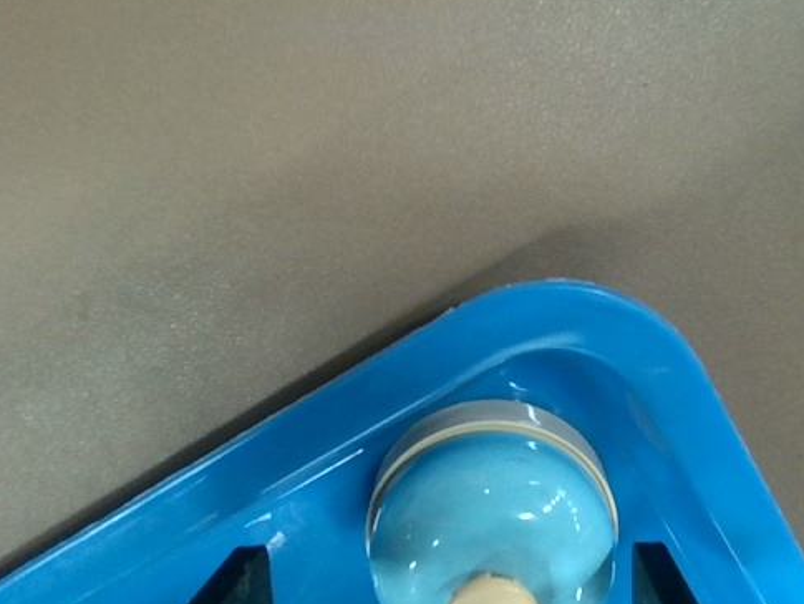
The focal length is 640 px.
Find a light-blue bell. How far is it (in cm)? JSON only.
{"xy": [489, 563], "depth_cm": 13.6}
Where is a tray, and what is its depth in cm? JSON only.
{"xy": [622, 322], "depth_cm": 13.0}
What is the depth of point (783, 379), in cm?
16.9
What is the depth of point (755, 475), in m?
0.140
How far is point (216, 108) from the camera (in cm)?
14.8
